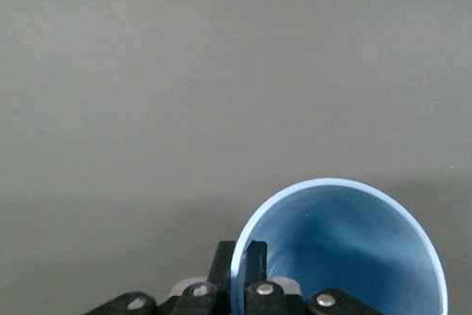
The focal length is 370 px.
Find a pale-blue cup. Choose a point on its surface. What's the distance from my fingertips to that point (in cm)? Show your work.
Where the fingertips would meet: at (242, 279), depth ~ 16.4 cm
Pale-blue cup: at (334, 233), depth ~ 18.9 cm
Ahead = object depth - fingertip depth = 18.9 - 16.4 = 2.5 cm
Right of the fingertips ~ 4.5 cm
Down from the fingertips ~ -1.4 cm
Total distance = sqrt(ahead**2 + right**2 + down**2) = sqrt(2.5**2 + 4.5**2 + (-1.4)**2) = 5.3 cm
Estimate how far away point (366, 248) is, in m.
0.179
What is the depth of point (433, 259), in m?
0.146
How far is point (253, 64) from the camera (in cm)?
25.8
